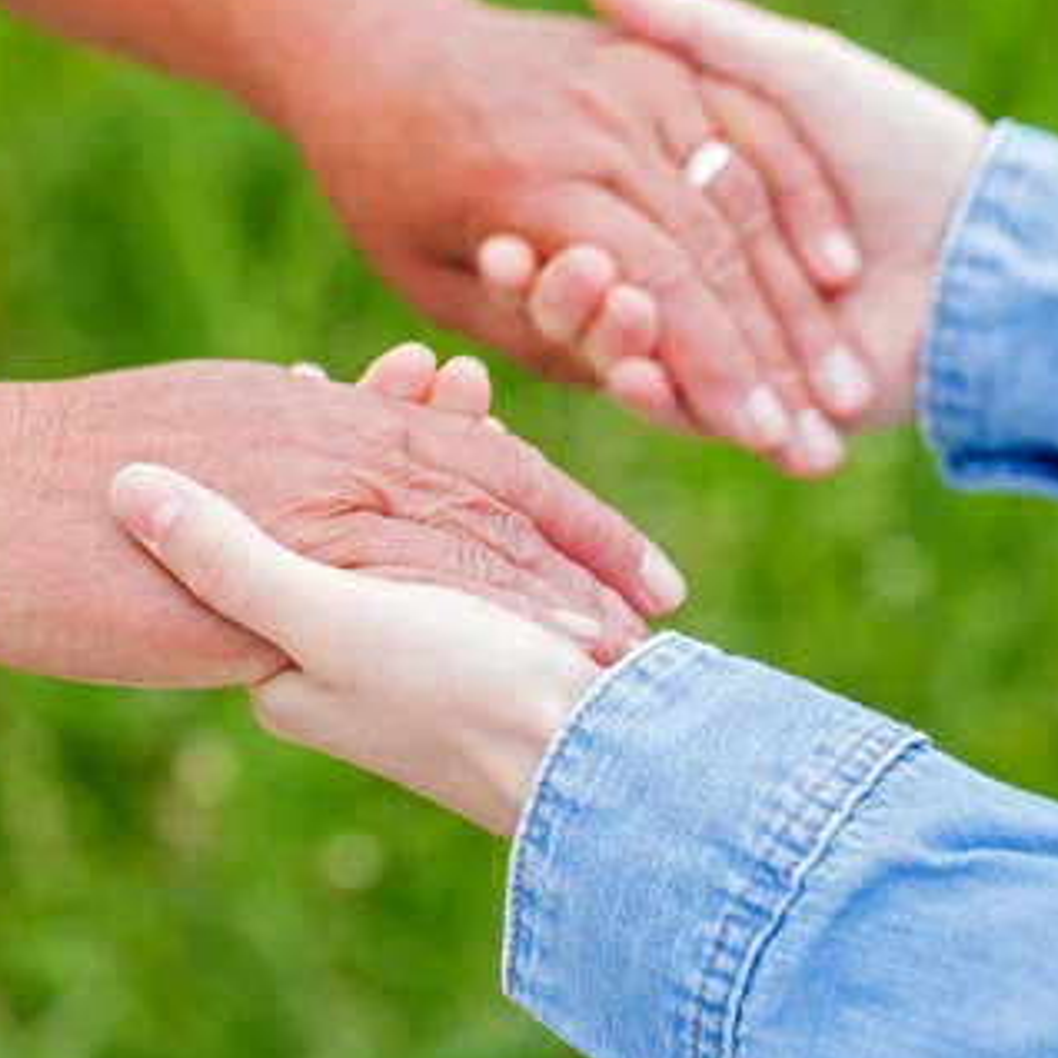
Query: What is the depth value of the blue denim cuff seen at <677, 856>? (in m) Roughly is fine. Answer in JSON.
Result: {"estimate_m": 0.99}
